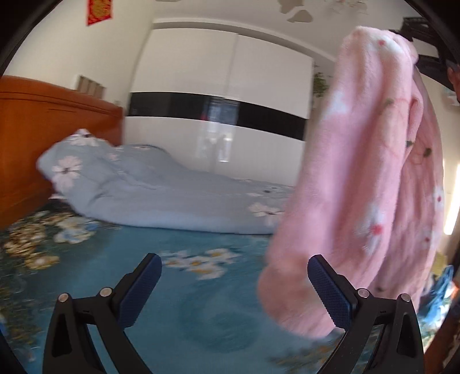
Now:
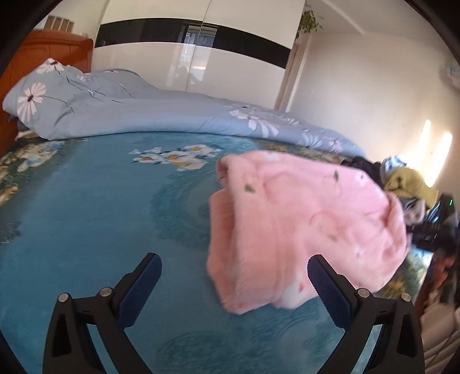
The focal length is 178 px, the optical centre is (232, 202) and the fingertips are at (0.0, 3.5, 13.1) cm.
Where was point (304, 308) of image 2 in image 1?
out of view
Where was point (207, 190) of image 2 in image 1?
[222, 300]
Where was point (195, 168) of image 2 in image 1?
[215, 277]
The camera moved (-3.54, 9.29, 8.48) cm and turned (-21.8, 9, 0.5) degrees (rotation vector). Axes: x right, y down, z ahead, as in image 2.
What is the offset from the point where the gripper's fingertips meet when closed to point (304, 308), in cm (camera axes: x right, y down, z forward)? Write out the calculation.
In image 1: out of view, so can't triangulate
Depth by eye ≈ 16.3 cm
Right of the camera ≈ 8.2 cm
Down from the camera ≈ 12.0 cm
From the fingertips = (right, down, depth) − fingertips = (8.2, 12.0, 16.3) − (0.0, 3.5, 13.1) = (8.2, 8.5, 3.2) cm
Would the fingertips close on that exact spot? no
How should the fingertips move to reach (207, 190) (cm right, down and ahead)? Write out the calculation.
In image 1: (222, 300)
Lens distortion: too large to triangulate
Depth by eye ≈ 30.4 cm
Right of the camera = (x − centre x) × depth / focal length = (207 − 232) × 30.4 / 178 = -4.3 cm
Down from the camera = (y − centre y) × depth / focal length = (190 − 202) × 30.4 / 178 = -2.0 cm
From the fingertips = (right, down, depth) − fingertips = (-4.3, -2.0, 30.4) − (0.0, 3.5, 13.1) = (-4.3, -5.5, 17.3) cm
Would the fingertips close on that exact spot? no
